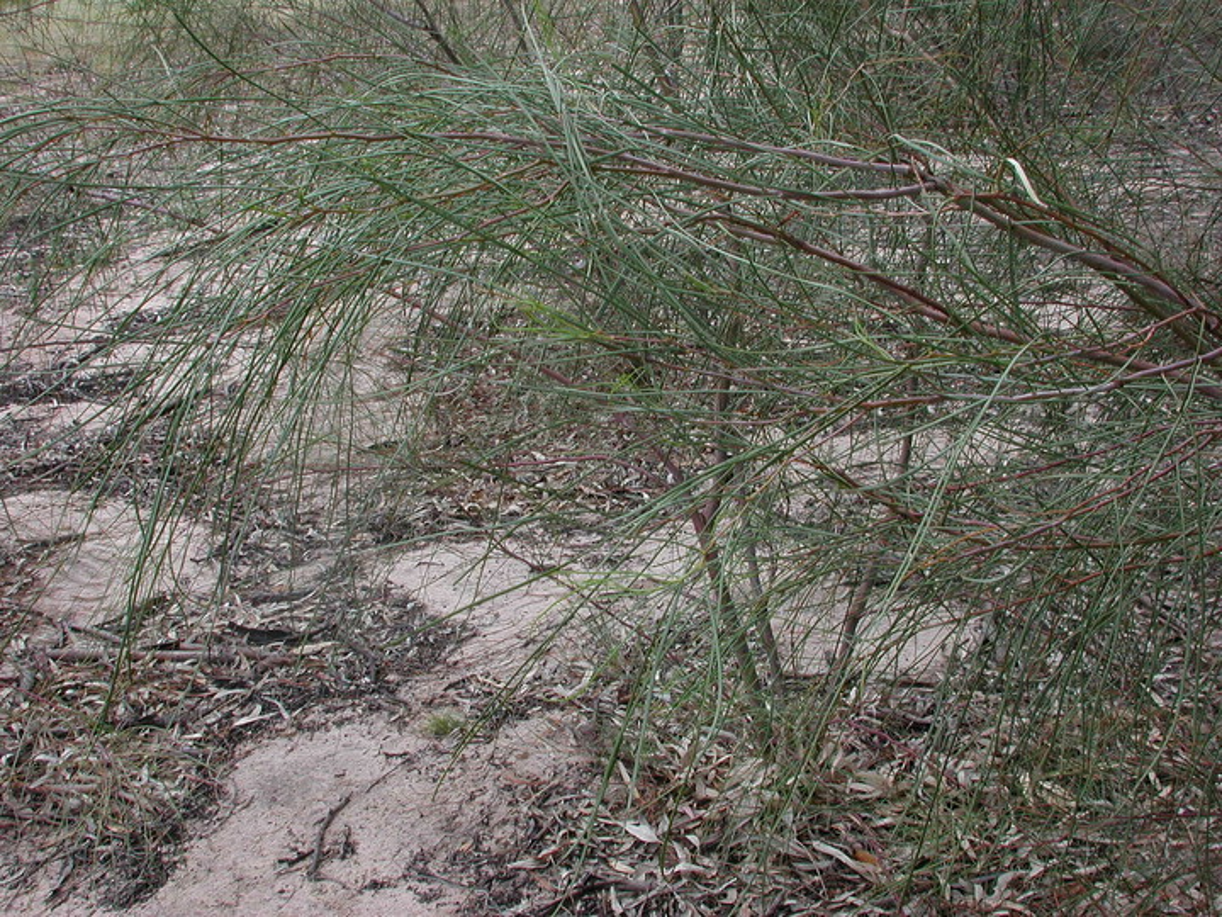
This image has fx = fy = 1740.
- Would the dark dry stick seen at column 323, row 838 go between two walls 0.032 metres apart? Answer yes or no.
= Yes
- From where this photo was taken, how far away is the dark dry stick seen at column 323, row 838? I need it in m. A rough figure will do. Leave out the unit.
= 2.4
